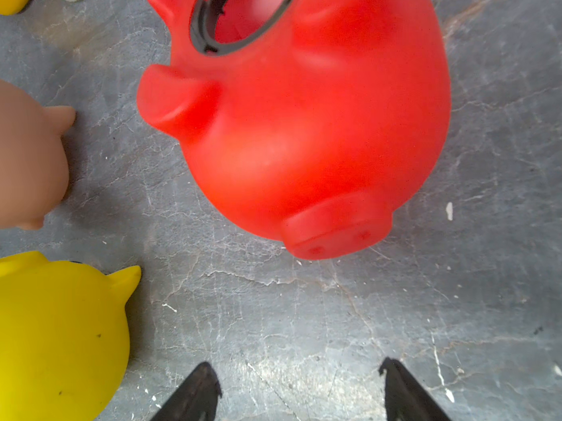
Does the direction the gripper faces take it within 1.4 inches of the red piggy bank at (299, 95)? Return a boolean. false
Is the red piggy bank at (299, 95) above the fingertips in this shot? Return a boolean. true
